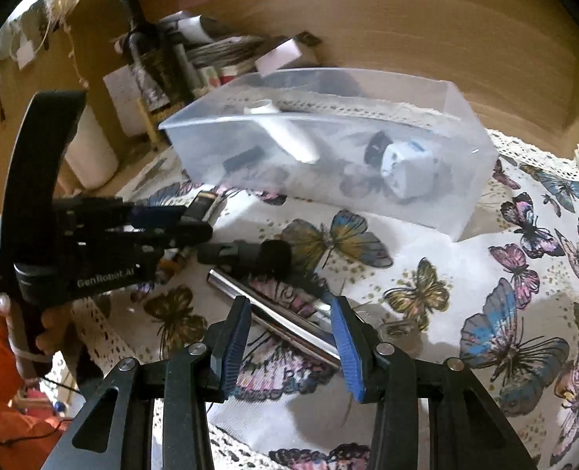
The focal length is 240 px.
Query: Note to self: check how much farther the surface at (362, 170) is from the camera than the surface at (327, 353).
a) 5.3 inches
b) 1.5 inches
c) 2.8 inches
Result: b) 1.5 inches
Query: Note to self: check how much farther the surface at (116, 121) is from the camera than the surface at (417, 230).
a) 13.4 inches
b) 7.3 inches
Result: b) 7.3 inches
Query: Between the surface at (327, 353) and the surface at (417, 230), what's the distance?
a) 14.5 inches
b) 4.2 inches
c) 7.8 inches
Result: b) 4.2 inches
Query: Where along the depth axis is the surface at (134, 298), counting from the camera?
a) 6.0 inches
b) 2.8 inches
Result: a) 6.0 inches
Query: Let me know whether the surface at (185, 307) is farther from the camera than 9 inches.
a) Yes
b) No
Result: b) No
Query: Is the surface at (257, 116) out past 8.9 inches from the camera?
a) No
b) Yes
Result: a) No
